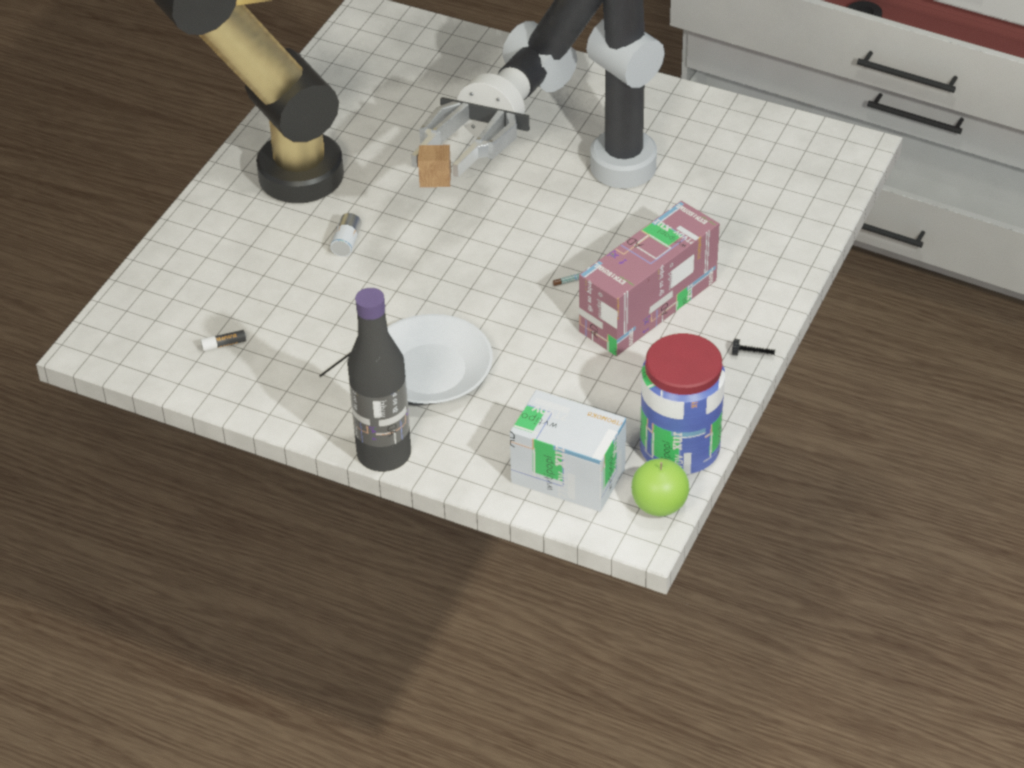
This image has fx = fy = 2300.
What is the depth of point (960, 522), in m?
3.636
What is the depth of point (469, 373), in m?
2.560
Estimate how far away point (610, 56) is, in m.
2.659
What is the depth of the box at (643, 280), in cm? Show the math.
True span ≈ 19.9 cm
Edges: (579, 329), (719, 223)
Span in pixels = sqrt((719 - 579)^2 + (329 - 223)^2) = 176 px
Distance = focal length * true span / span in pixels = 2300 * 19.9 / 176 = 260.1 cm
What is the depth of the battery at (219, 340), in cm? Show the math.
True span ≈ 4.9 cm
Edges: (202, 345), (245, 335)
Span in pixels = sqrt((245 - 202)^2 + (345 - 335)^2) = 44 px
Distance = focal length * true span / span in pixels = 2300 * 4.9 / 44 = 256.1 cm
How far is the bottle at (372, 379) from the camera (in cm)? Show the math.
True span ≈ 5.8 cm
Edges: (349, 381), (405, 377)
Span in pixels = sqrt((405 - 349)^2 + (381 - 377)^2) = 56 px
Distance = focal length * true span / span in pixels = 2300 * 5.8 / 56 = 238.2 cm
